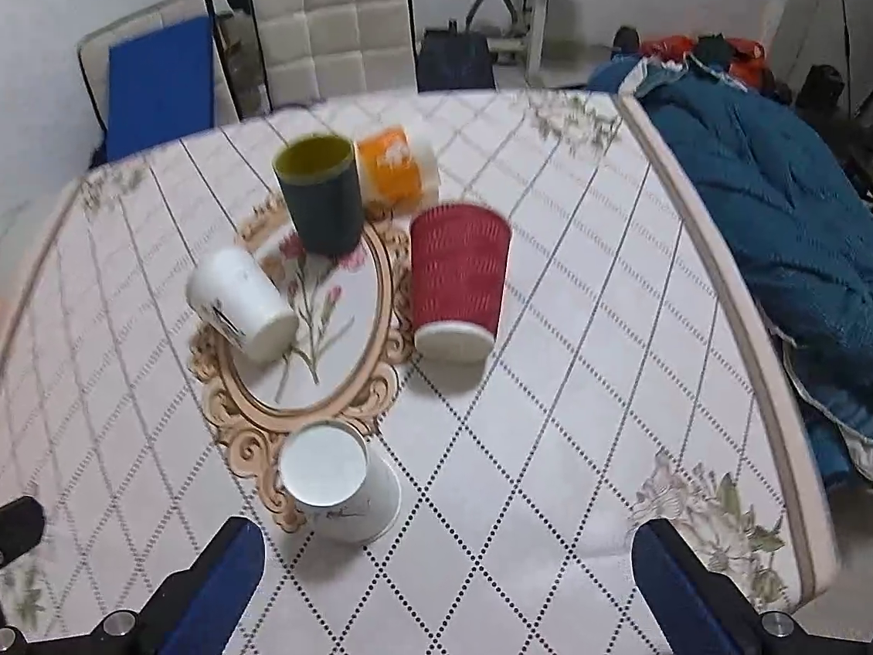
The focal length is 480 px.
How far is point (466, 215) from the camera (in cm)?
35.1
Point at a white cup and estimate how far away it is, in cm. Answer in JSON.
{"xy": [228, 288], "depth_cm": 34.8}
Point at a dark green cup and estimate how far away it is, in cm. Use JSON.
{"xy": [318, 176], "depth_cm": 34.0}
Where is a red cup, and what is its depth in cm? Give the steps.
Position in the image: (460, 242)
Edge pixels: (443, 359), (464, 202)
Apparent span = √((464 − 443)² + (359 − 202)²) = 158 px
Physical span ≈ 12.4 cm
Distance = focal length × physical span ÷ apparent span = 480 × 12.4 ÷ 158 = 37.7 cm
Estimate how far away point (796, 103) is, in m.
1.999
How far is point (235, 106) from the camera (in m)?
1.030
